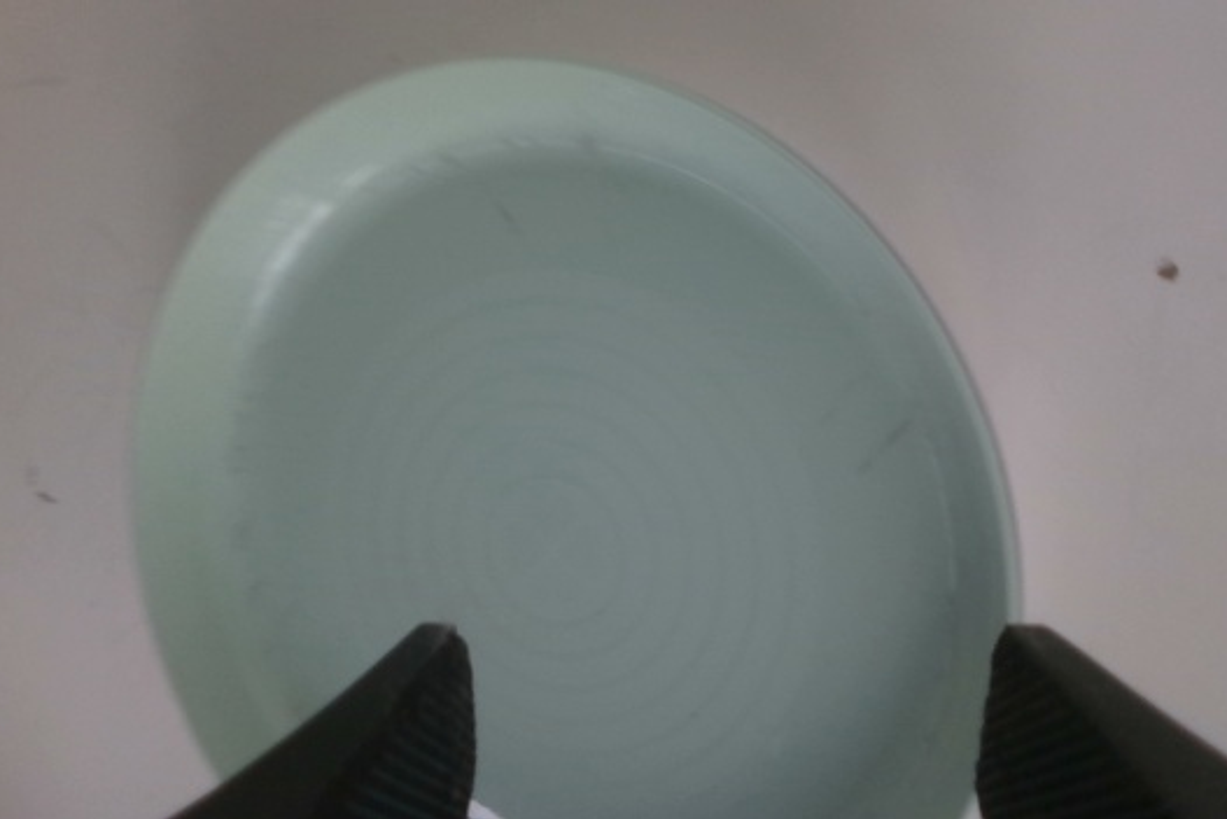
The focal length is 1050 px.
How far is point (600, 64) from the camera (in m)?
0.19
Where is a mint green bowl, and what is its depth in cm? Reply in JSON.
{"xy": [561, 411], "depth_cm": 20.4}
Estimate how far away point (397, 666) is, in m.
0.10
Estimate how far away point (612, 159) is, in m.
0.20
